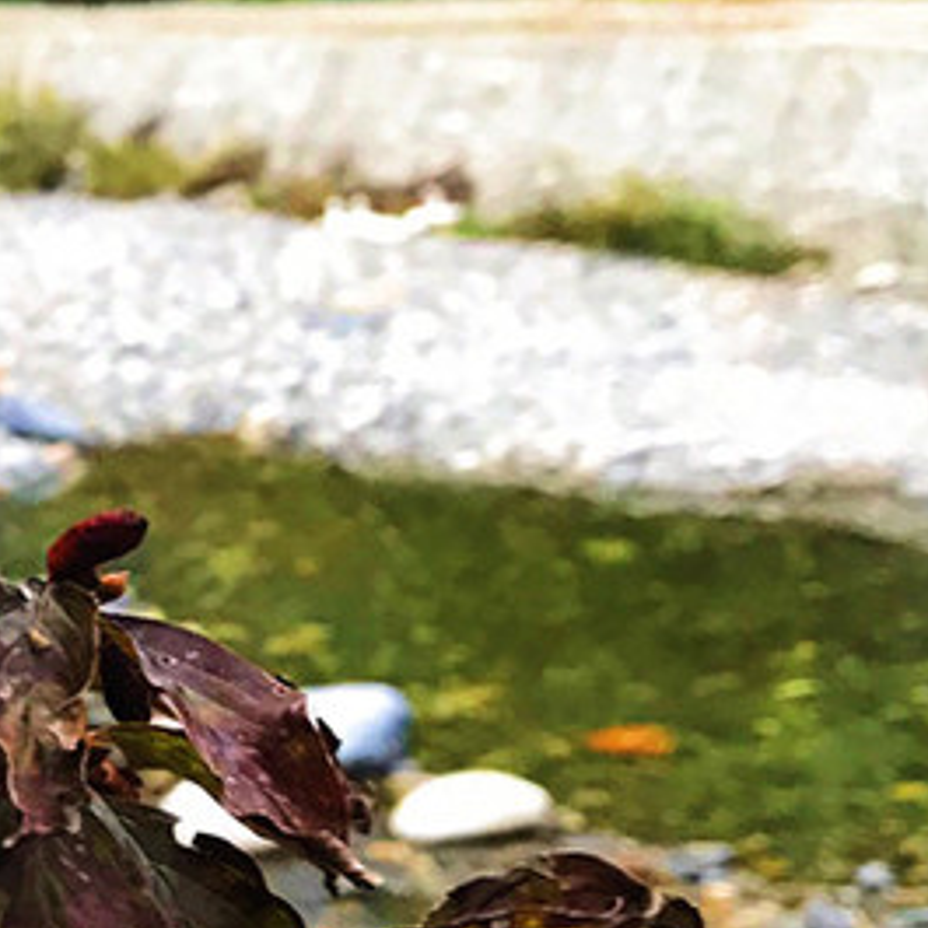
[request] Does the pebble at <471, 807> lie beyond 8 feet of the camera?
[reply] Yes.
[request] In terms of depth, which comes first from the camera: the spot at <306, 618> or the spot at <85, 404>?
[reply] The spot at <306, 618>.
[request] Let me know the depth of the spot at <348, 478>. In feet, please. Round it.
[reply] ~19 feet.
